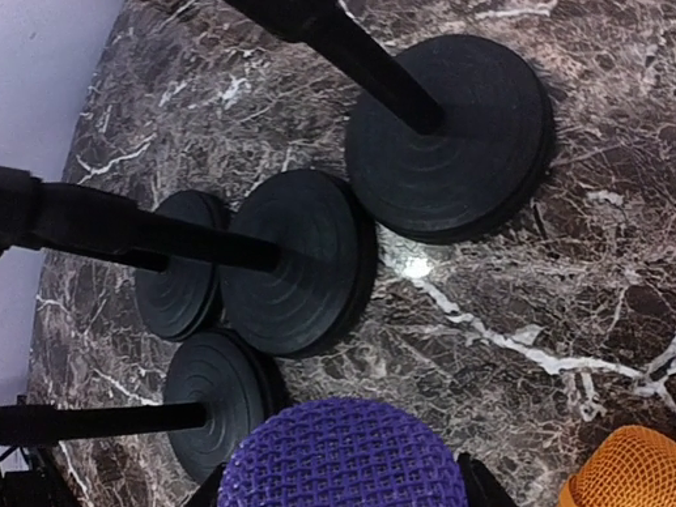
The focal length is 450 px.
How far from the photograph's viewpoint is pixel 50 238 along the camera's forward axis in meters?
0.144

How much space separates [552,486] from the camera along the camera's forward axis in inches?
6.16

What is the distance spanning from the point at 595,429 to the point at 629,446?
3.4 cm

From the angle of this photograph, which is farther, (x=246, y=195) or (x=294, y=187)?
(x=246, y=195)

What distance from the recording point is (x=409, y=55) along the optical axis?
0.710 ft

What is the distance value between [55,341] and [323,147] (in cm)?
45.9

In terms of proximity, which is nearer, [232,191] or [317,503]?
[317,503]

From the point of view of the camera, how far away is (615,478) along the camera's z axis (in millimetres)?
114

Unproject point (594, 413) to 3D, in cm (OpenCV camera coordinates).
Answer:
(10.4, 6.5, 15.3)

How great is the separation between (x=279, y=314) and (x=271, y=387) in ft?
0.146

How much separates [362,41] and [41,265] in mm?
679

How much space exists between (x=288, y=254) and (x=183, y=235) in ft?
0.215

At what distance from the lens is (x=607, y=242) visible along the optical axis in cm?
16.3

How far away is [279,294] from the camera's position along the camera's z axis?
0.241 meters

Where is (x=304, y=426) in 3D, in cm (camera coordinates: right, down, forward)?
(-0.6, 3.0, 7.5)

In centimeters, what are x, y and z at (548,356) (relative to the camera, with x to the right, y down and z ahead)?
(8.8, 4.3, 17.0)

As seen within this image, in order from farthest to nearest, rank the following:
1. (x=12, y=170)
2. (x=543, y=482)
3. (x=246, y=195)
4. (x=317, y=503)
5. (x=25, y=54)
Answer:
(x=25, y=54)
(x=246, y=195)
(x=543, y=482)
(x=12, y=170)
(x=317, y=503)

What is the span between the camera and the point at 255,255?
0.228m

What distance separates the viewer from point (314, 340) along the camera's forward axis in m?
0.226

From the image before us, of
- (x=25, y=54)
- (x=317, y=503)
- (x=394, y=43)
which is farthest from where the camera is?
(x=25, y=54)

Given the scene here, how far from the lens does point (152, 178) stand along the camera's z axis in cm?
38.6

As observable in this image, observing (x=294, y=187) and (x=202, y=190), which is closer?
(x=294, y=187)

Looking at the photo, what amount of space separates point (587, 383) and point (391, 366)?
0.094 m
